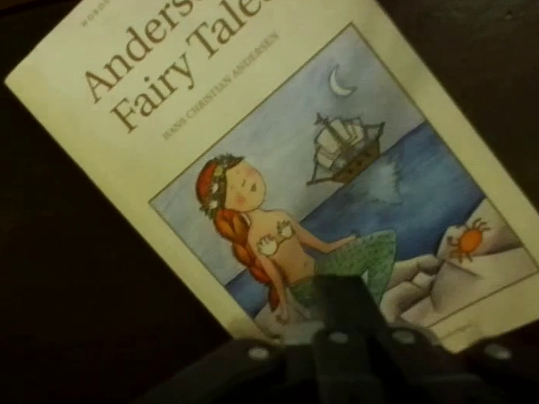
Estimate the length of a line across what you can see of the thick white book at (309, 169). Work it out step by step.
True size ≈ 12.5 cm
Endpoints: (185, 281), (425, 66)
Size in the image = √((425 − 185)² + (281 − 66)²) = 322 px
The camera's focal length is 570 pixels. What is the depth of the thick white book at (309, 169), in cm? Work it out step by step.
Distance from the camera = focal length × true size ÷ size in the image = 570 × 12.5 ÷ 322 = 22.1 cm
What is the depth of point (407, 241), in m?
0.219
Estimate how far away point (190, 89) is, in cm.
22.3
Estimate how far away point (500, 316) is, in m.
0.216
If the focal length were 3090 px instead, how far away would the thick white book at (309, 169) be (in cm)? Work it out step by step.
Distance from the camera = focal length × true size ÷ size in the image = 3090 × 12.5 ÷ 322 = 120.0 cm
